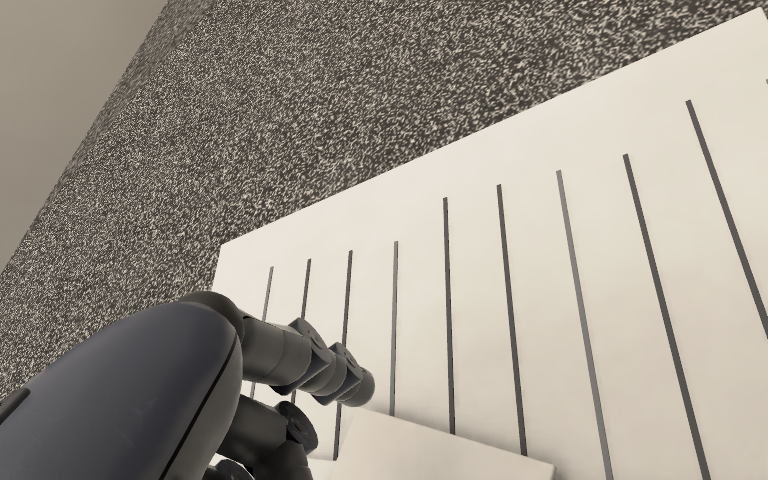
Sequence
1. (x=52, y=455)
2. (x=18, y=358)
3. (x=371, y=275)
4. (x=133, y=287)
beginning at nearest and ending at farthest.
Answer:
(x=52, y=455), (x=371, y=275), (x=133, y=287), (x=18, y=358)

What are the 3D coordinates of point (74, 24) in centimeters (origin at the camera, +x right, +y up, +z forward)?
(-49.3, 34.3, 105.6)

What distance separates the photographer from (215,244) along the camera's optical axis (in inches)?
16.72

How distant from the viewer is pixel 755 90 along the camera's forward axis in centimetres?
25.0

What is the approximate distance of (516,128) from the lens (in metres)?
0.314

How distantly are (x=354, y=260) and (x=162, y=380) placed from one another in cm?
22.9

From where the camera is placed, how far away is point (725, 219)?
23.1 cm

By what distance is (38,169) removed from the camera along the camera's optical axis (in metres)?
1.013

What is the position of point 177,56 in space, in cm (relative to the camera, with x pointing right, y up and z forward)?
(-20.0, 17.8, 64.3)

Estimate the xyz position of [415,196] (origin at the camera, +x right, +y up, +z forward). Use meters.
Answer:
(0.016, 0.022, 0.331)

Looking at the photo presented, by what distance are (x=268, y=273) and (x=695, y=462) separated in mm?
239

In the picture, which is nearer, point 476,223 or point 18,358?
point 476,223

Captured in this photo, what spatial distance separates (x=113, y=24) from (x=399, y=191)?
37.52 inches

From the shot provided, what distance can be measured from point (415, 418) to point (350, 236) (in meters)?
0.113

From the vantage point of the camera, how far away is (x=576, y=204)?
27.1cm

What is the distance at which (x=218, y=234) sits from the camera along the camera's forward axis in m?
0.429

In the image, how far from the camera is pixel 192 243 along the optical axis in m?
0.442

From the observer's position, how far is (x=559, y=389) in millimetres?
234

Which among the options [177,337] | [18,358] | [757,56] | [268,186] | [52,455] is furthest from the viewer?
[18,358]

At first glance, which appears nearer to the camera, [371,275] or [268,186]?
[371,275]

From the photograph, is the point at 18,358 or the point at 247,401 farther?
the point at 18,358

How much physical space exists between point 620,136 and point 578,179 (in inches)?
0.97

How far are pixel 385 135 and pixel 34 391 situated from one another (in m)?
0.292
